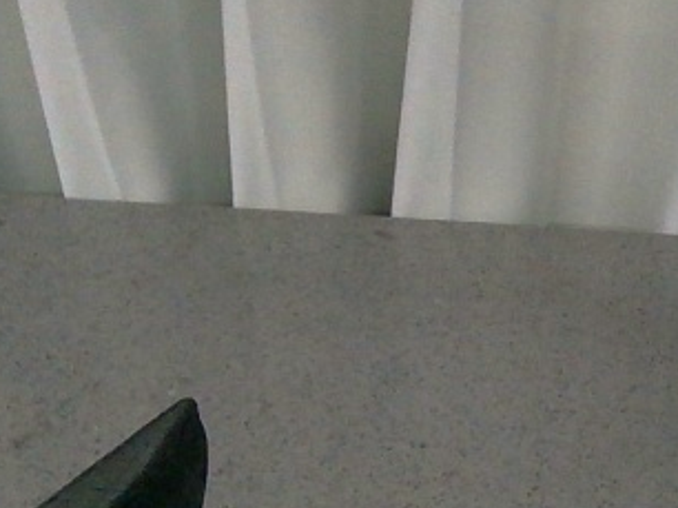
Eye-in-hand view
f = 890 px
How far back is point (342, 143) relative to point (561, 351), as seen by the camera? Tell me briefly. Point (342, 143) is farther by 13.8 centimeters.
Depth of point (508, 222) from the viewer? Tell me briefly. Estimated at 66.3 centimeters.
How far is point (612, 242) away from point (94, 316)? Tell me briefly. 35.8 centimeters or so.
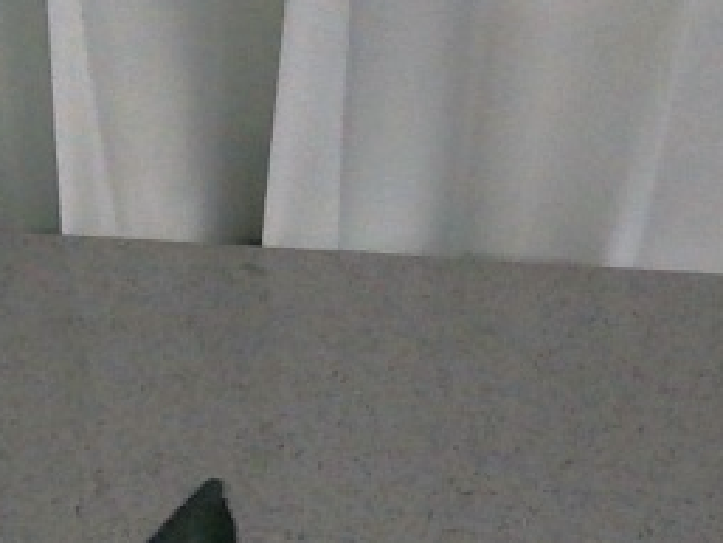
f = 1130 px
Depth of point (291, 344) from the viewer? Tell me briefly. Estimated at 58.9 centimeters.
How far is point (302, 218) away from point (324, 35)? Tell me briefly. 12.1 centimeters or so.
